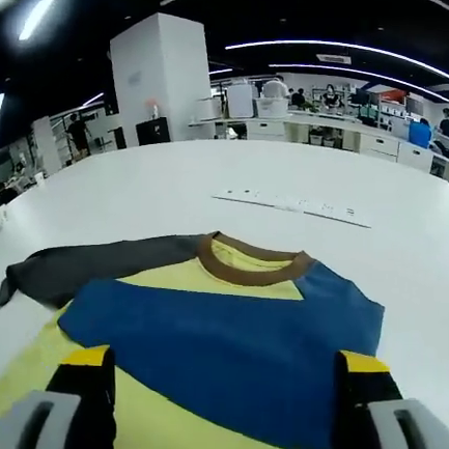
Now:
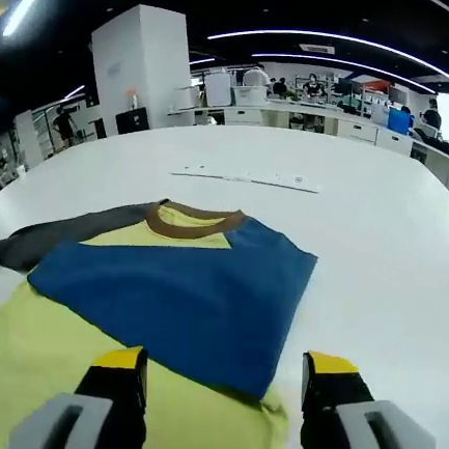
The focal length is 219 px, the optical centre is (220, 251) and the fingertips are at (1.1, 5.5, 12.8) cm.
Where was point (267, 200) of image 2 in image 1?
[321, 235]
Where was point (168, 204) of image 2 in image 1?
[220, 238]
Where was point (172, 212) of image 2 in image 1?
[229, 249]
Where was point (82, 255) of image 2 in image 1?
[124, 298]
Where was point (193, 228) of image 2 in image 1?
[257, 273]
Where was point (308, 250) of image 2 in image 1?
[374, 299]
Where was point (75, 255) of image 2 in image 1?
[114, 297]
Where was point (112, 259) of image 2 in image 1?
[162, 307]
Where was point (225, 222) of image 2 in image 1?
[292, 266]
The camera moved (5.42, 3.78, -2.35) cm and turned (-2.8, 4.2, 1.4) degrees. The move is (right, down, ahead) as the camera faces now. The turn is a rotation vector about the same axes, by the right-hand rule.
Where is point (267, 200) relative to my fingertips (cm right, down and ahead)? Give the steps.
Match in image 1: (321, 235)
Lens distortion: too large to triangulate
Depth ≈ 31.2 cm
Right of the camera ≈ 6.9 cm
Down from the camera ≈ -7.5 cm
Offset = (right, down, depth) - fingertips = (6.9, -7.5, 31.2) - (1.1, 5.5, 12.8) = (5.8, -13.0, 18.4) cm
If I closed now, would that point be between the fingertips? no
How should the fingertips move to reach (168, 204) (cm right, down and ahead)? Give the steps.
Match in image 1: (220, 238)
Lens distortion: too large to triangulate
Depth ≈ 30.4 cm
Right of the camera ≈ -7.4 cm
Down from the camera ≈ -6.7 cm
Offset = (right, down, depth) - fingertips = (-7.4, -6.7, 30.4) - (1.1, 5.5, 12.8) = (-8.5, -12.2, 17.6) cm
If I closed now, would that point be between the fingertips? no
